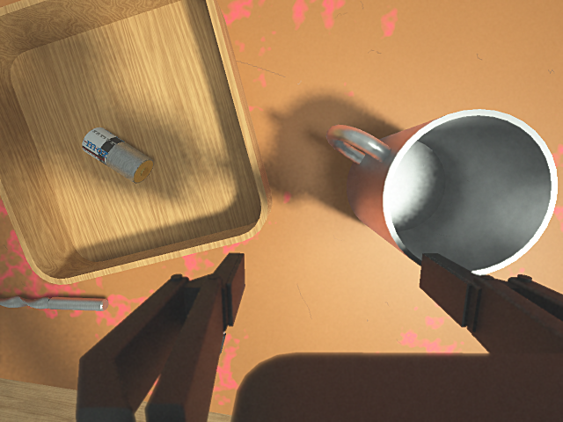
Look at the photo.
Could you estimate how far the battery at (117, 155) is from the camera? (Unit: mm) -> 226 millimetres
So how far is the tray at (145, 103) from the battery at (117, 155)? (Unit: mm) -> 55 millimetres
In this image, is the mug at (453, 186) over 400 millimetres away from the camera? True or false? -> false
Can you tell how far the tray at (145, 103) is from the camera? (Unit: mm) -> 243 millimetres
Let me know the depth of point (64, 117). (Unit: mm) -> 248 millimetres
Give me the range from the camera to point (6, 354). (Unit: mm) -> 293 millimetres
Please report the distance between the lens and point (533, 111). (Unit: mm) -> 233 millimetres
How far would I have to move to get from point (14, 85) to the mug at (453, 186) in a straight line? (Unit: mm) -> 400 millimetres
